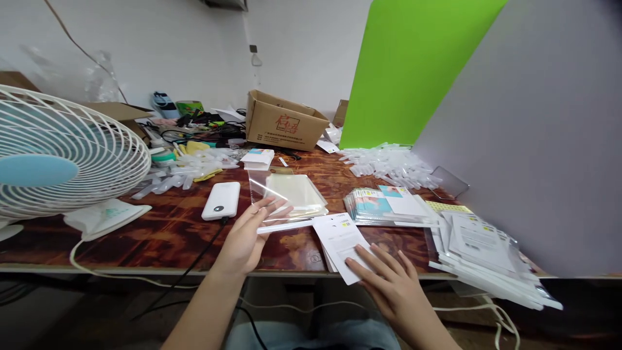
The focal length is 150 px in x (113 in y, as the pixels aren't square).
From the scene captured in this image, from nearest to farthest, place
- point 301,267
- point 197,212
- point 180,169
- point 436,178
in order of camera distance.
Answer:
point 301,267 < point 197,212 < point 180,169 < point 436,178

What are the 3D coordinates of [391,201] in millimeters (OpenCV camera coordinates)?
(219, 86, 406)

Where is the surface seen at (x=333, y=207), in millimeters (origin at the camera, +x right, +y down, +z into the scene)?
(65, 113, 419)

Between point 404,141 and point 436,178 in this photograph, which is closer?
point 436,178

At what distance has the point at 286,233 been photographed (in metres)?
0.341

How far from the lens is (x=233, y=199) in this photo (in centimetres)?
39.3

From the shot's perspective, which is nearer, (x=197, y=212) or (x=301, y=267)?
(x=301, y=267)

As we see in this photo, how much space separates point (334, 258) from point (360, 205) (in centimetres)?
17.0

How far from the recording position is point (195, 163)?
0.511 metres

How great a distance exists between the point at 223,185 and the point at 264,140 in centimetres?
31.6

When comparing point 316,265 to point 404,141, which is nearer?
point 316,265

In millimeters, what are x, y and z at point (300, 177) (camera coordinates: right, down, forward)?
(-30, 4, 476)

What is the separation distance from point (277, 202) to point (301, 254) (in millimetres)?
148

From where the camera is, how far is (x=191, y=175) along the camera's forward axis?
475 millimetres

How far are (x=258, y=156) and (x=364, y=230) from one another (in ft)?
1.586

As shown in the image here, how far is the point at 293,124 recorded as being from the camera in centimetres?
60.2

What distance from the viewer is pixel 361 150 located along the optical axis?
728 mm

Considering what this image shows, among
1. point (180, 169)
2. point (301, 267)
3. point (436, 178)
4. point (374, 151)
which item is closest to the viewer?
point (301, 267)

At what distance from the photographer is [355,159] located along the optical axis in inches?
26.84

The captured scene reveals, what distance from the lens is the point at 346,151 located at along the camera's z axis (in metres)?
0.750

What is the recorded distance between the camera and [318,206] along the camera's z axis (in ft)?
1.192

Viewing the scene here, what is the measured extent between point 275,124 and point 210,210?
1.463ft

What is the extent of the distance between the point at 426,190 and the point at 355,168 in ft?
0.848
